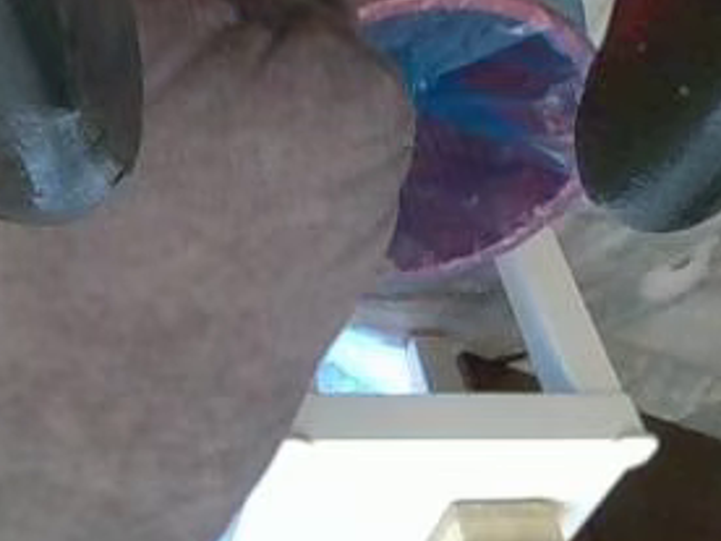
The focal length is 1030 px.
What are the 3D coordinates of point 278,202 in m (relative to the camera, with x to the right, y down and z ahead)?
(-0.026, -0.021, 0.317)

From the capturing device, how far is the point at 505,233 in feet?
2.62

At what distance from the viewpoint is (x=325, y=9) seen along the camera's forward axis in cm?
33.2

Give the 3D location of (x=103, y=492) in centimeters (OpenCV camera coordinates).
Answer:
(-10.0, 8.6, 39.7)

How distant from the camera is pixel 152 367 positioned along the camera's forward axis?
34.4 cm

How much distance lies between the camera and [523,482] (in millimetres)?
926

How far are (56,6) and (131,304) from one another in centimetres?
26.5

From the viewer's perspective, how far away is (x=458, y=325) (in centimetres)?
132.9

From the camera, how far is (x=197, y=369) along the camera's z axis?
1.155 ft

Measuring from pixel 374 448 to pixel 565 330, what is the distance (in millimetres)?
244

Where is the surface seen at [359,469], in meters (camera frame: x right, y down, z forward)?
(-0.003, 0.163, 0.859)

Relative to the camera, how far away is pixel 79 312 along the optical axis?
320 mm

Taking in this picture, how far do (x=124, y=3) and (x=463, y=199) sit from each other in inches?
28.74

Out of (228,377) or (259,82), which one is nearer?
(259,82)

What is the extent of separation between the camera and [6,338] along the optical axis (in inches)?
12.79

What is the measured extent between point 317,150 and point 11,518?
0.667 ft

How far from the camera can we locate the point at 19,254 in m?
0.30

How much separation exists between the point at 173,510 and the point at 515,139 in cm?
44.4

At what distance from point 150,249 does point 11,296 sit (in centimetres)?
4.7
